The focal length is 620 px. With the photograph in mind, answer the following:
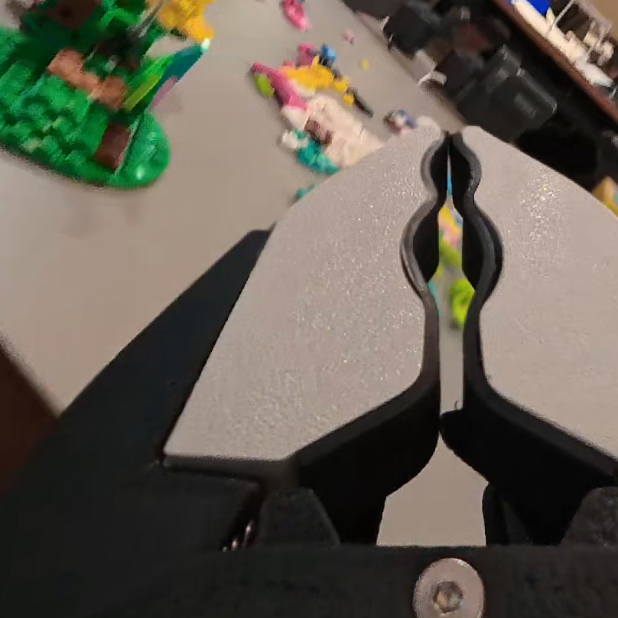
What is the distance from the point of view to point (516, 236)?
9.0 cm

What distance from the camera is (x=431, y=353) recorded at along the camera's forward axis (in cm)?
7.8

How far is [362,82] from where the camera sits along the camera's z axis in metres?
0.499

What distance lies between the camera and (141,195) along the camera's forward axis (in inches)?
8.79

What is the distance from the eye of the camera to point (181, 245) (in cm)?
22.0

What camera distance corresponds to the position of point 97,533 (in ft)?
0.231

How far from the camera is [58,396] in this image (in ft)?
0.532
